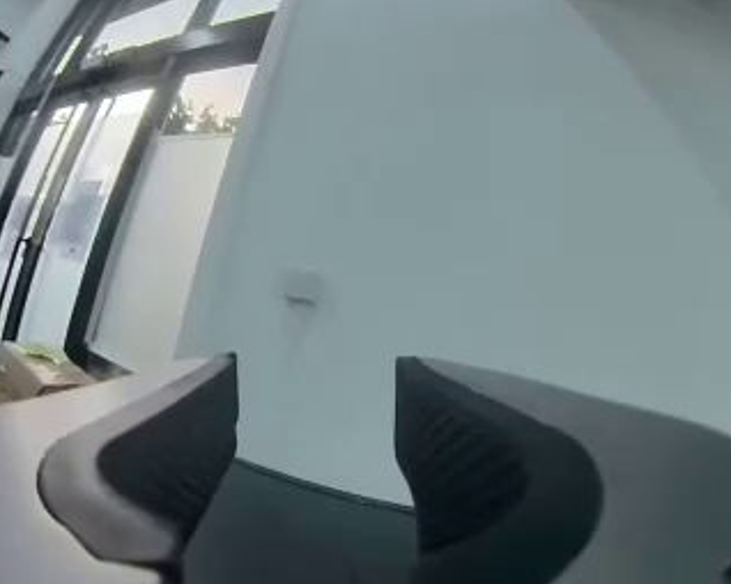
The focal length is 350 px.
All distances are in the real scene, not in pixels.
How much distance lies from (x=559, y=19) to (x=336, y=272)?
1228mm

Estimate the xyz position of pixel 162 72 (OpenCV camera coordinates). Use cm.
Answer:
(-142.7, -148.0, 184.0)

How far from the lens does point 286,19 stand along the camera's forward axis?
48.01 inches

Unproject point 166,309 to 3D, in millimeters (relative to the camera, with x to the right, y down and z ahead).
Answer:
(-932, 123, 1533)

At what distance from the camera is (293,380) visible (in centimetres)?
98.6

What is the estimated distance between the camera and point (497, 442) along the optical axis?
0.072m

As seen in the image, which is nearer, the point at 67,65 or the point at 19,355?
the point at 19,355

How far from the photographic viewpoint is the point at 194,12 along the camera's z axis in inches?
72.99

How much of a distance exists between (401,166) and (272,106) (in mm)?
574

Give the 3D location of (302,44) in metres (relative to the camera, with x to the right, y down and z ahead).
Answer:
(-0.242, -1.007, 1.174)

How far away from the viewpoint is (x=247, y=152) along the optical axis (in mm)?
1133

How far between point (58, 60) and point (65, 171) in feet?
6.599

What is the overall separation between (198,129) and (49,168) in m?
1.601

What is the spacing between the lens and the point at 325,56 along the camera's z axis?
1.137 metres

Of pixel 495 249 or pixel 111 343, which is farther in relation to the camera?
pixel 111 343

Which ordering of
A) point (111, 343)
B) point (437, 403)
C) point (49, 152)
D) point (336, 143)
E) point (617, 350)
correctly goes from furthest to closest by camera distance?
1. point (49, 152)
2. point (111, 343)
3. point (336, 143)
4. point (617, 350)
5. point (437, 403)

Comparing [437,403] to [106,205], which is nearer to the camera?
[437,403]

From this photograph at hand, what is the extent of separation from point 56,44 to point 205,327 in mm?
4582

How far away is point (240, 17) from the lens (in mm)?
1781

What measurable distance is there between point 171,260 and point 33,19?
4.288 metres

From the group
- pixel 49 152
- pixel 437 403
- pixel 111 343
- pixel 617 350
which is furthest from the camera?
pixel 49 152

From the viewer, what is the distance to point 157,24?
2.021 metres

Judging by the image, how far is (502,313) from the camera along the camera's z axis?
90.6 centimetres
